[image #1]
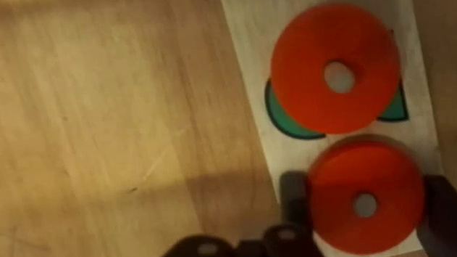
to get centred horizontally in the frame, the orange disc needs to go left.
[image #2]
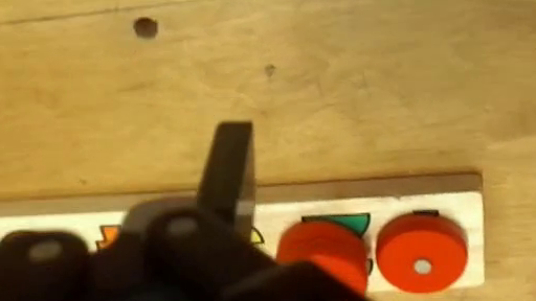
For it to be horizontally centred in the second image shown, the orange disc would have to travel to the left.
